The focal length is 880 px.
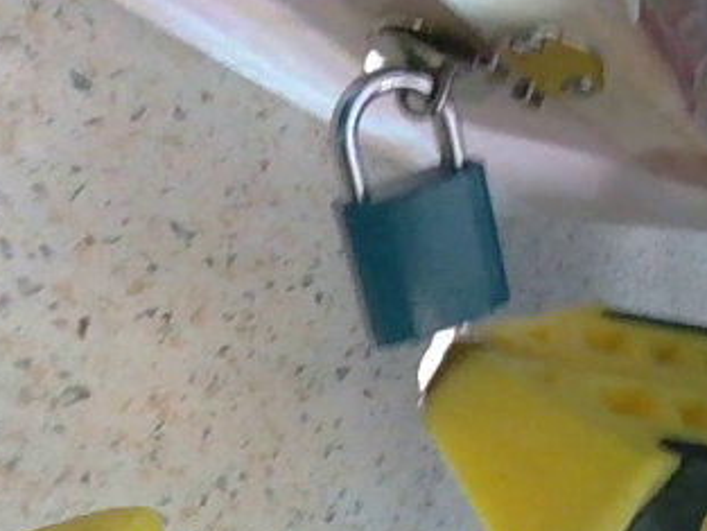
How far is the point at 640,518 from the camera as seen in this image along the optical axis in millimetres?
130

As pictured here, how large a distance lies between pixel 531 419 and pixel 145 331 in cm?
7.4

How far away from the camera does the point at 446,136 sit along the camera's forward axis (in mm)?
131

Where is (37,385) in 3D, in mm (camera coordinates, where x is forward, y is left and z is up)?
(152, 53, -20)

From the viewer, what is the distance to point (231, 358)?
185 millimetres

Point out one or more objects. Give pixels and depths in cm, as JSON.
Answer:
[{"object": "padlock", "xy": [419, 247], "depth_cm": 13.3}]

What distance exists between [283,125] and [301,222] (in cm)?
2.2

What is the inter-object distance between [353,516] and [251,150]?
0.317 ft

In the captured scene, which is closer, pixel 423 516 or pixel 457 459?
pixel 457 459

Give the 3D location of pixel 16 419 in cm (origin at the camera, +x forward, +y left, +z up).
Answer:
(15.0, 5.5, -2.5)

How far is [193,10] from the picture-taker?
0.150 meters

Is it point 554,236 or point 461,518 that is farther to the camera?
point 554,236

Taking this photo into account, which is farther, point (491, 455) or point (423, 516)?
point (423, 516)

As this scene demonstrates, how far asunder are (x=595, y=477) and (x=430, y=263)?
0.041 m

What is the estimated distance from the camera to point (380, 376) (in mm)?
223

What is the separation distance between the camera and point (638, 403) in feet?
0.474

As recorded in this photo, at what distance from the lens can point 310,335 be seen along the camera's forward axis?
20.2 centimetres

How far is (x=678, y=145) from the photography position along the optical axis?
0.149 metres
